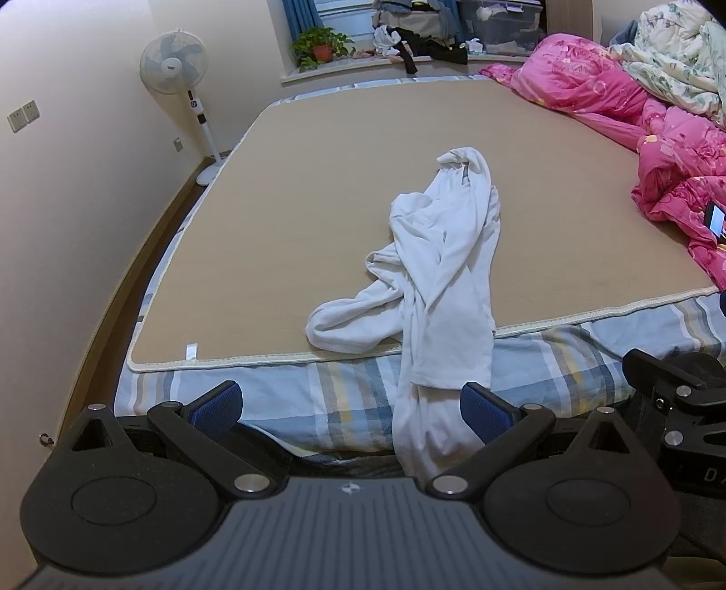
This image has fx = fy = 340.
* **lens-to-point at column 141, row 253 distance (feet):** 5.6
* **more distant: the point at column 267, row 188 or the point at column 369, row 71:** point at column 369, row 71
* **measured depth of the point at column 111, row 248 (feet):** 4.8
* **far object the point at column 197, row 68 vs the point at column 402, row 229:** point at column 197, row 68
* **the point at column 126, row 230 distance from lens (feet):** 5.2
* **range the point at column 141, row 253 to the point at column 111, row 248 (feet):** 0.8
* **line length the point at column 197, row 68 to the point at column 402, row 229 (feet):** 6.7
